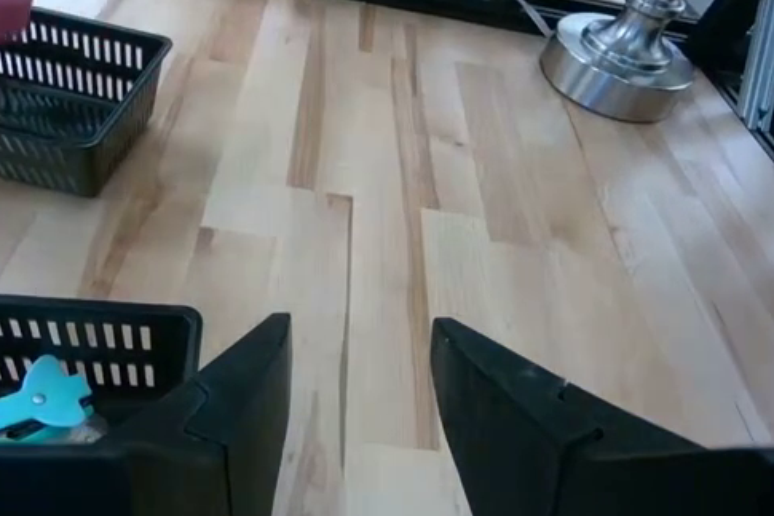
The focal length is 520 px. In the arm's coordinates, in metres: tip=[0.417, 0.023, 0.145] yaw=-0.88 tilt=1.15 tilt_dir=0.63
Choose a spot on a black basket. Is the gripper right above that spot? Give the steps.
Black basket: at (26, 109)
Spot straight below the gripper: below the picture
Error right in the picture ≈ -0.187 m
Error up in the picture ≈ 0.235 m
Picture right, in the arm's axes = (cos(yaw), sin(yaw)) = (cos(-0.88), sin(-0.88)) = (0.637, -0.771)
Picture up, in the arm's axes = (-sin(yaw), cos(yaw)) = (0.771, 0.637)
Move = error right × picture right + error up × picture up = -0.187 × (0.637, -0.771) + 0.235 × (0.771, 0.637) = (0.062, 0.294) m
Goal = tip + move = (0.417, 0.023) + (0.062, 0.294) = (0.479, 0.317) m
Length of the move = √(0.062² + 0.294²) = 0.300 m
Lined up (within 0.02 m)? 0.300 ≥ 0.02, so no
